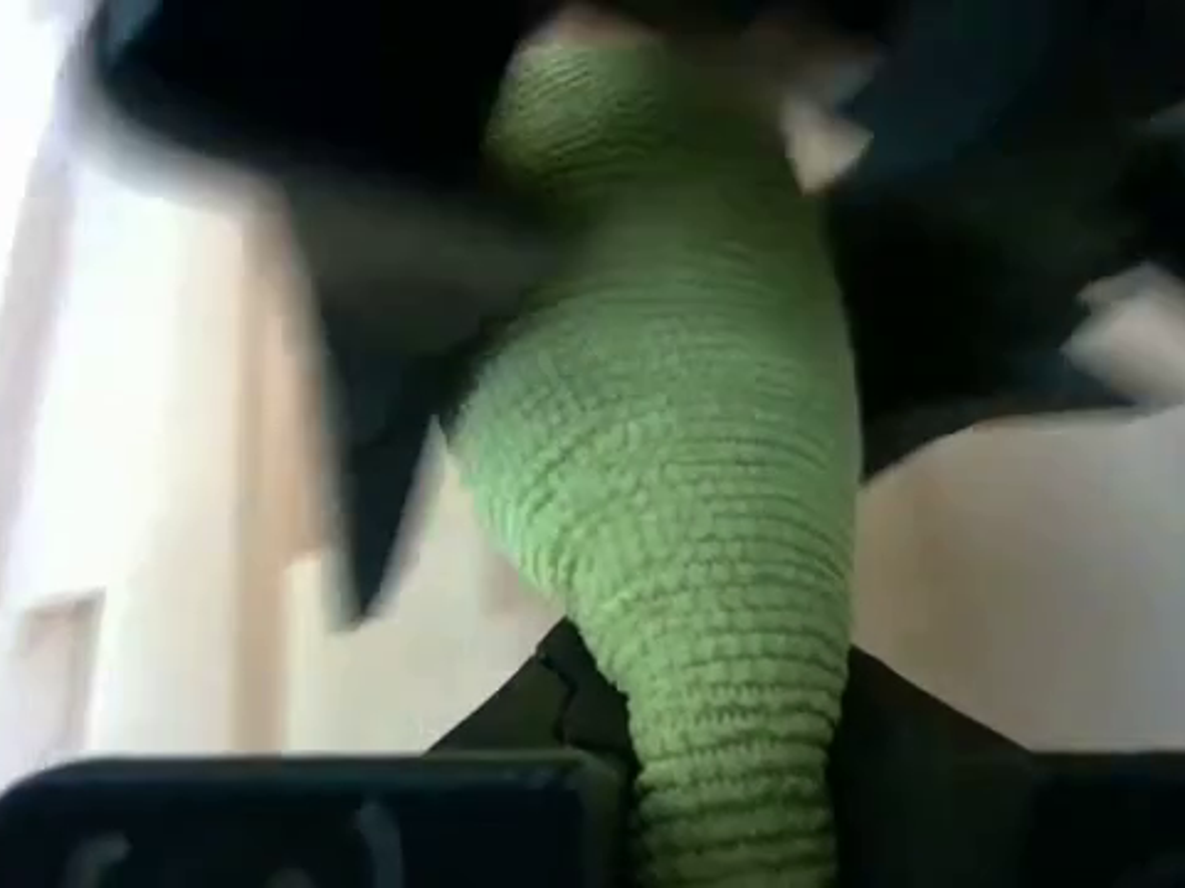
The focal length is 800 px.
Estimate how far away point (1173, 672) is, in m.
0.12
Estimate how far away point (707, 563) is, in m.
0.07
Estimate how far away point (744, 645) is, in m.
0.07
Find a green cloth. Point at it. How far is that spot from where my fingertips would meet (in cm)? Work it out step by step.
Where the fingertips would meet: at (678, 591), depth: about 11.0 cm
Green cloth: at (672, 494), depth: about 7.2 cm
Ahead = object depth - fingertip depth = 7.2 - 11.0 = -3.8 cm
Right of the fingertips: about -0.4 cm
Down from the fingertips: about -1.5 cm
Distance = sqrt(ahead^2 + right^2 + down^2) = sqrt((-3.8)^2 + (-0.4)^2 + (-1.5)^2) = 4.1 cm
